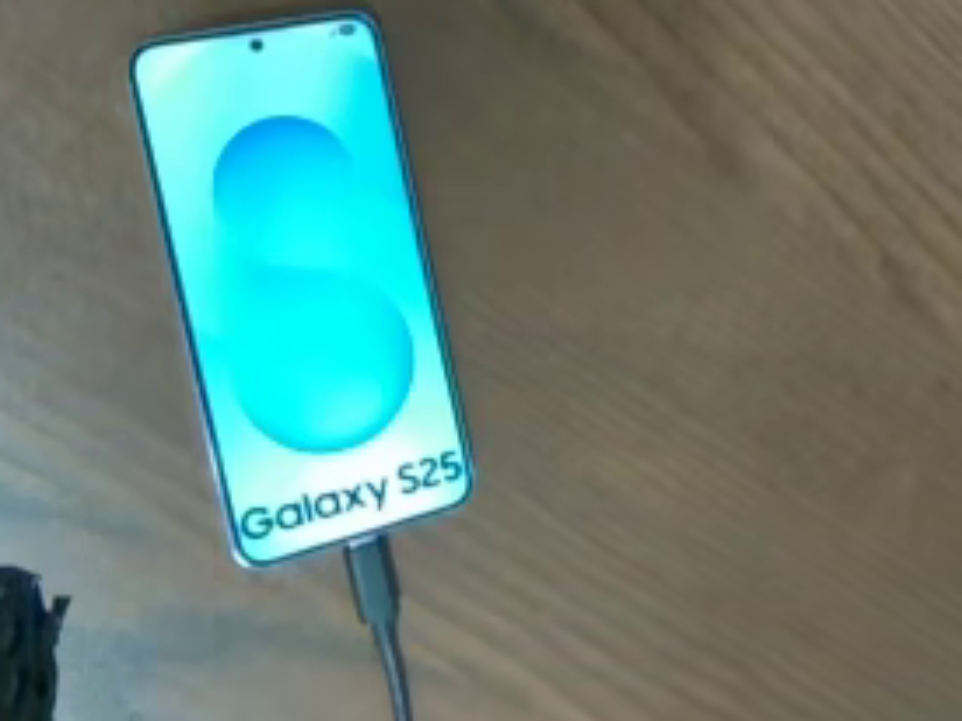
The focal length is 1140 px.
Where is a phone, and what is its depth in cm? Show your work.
Location: (264, 96)
Edges: (250, 24), (358, 538)
Size in the image = sqrt((358 - 250)^2 + (538 - 24)^2) = 525 px
Actual size: about 14.5 cm
Distance = focal length * actual size / size in the image = 1140 * 14.5 / 525 = 31.5 cm
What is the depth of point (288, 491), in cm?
31.0
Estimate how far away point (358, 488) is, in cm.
31.7
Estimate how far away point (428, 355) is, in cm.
32.6
